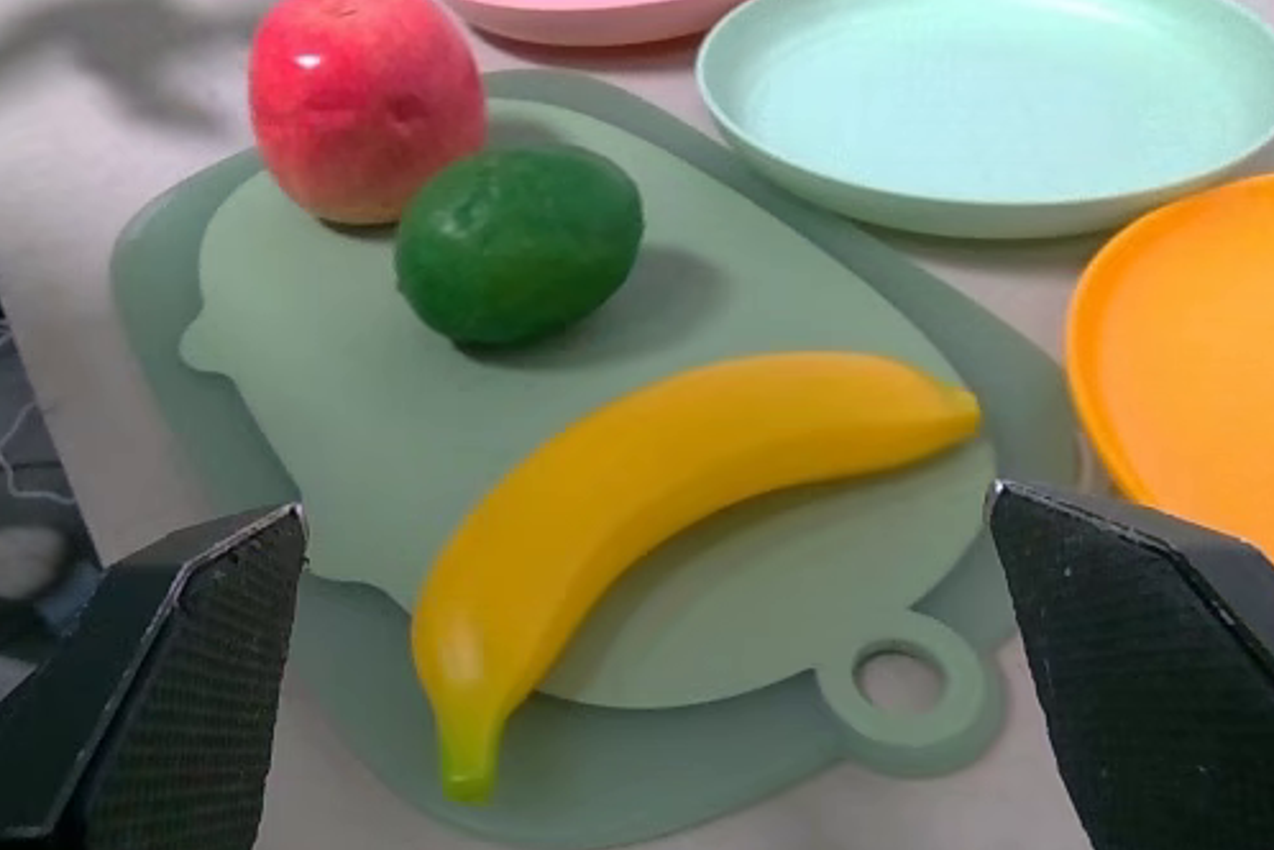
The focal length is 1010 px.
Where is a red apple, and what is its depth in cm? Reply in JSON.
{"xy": [364, 78], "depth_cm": 30.3}
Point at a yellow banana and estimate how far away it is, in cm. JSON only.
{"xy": [709, 436], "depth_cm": 22.7}
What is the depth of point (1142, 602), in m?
0.077
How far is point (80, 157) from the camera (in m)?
0.413
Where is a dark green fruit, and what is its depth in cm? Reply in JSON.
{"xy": [518, 241], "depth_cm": 26.5}
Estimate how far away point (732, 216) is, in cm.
33.0
